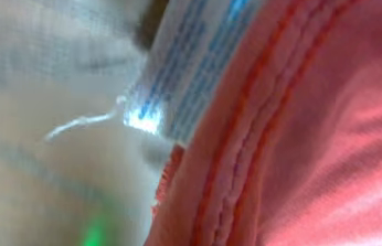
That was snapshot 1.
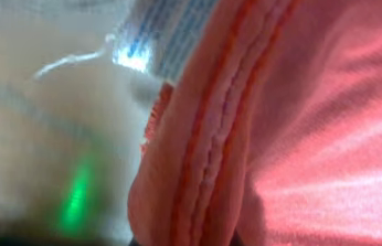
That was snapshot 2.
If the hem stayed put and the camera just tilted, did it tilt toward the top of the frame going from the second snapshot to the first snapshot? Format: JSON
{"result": "yes"}

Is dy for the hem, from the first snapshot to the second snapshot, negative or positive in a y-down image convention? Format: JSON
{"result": "negative"}

